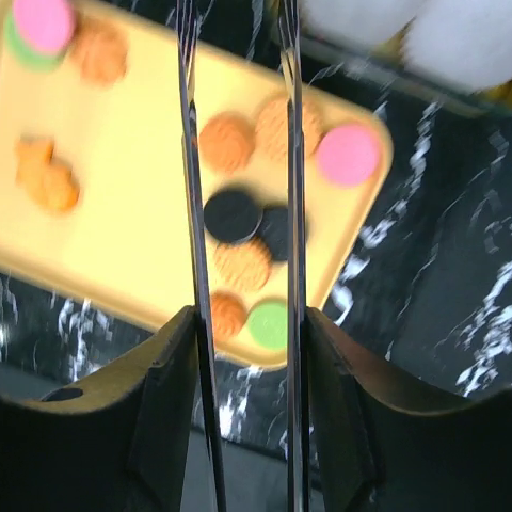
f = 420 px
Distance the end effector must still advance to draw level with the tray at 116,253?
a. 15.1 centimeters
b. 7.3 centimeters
a.
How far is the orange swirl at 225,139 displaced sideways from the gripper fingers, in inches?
0.7 inches left
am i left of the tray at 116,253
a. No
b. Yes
a.
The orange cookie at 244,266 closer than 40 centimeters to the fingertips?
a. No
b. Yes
b.
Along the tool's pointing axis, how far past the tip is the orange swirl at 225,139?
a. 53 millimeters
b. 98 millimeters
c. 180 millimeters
c.
